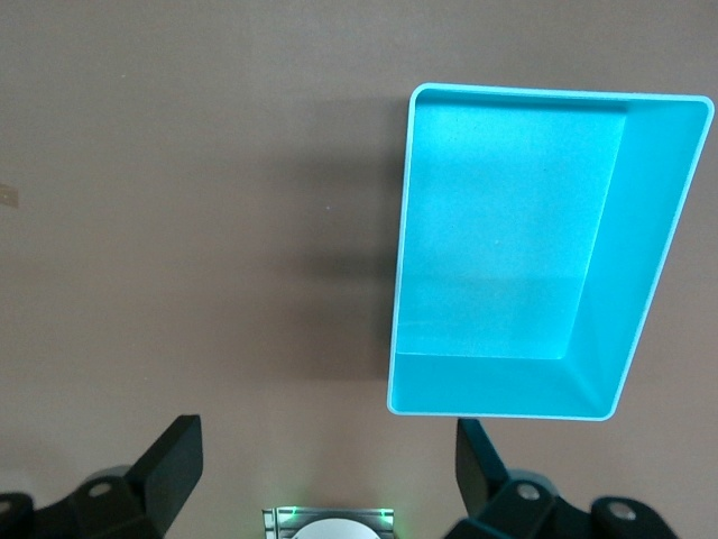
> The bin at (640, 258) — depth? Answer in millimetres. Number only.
412
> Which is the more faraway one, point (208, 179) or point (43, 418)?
point (43, 418)
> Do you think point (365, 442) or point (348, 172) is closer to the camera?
point (348, 172)
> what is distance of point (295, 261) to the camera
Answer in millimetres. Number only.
495
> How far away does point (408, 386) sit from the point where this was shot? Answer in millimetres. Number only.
489
